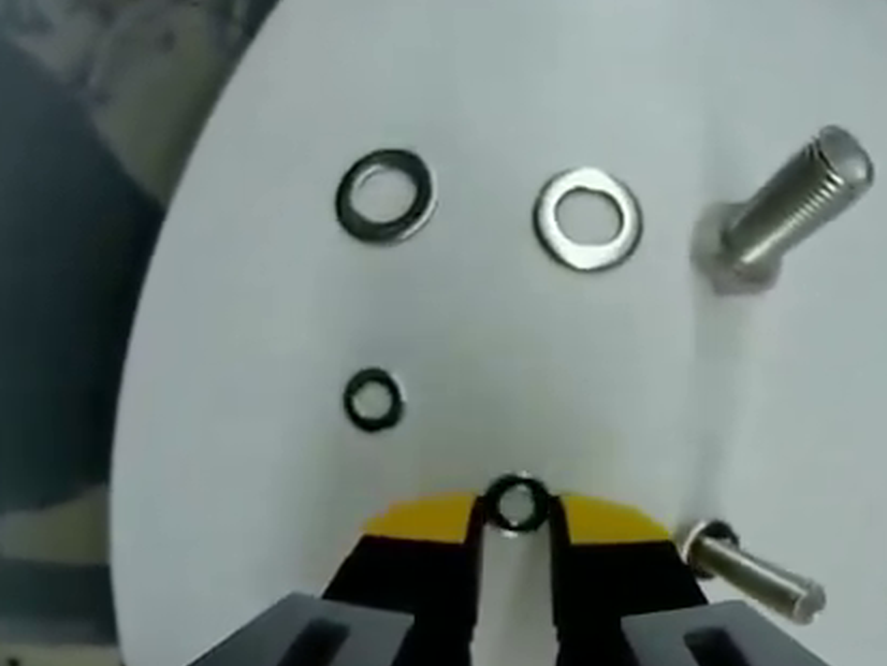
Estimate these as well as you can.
The width of the small washer seen at 580,256 is 3.4 centimeters.
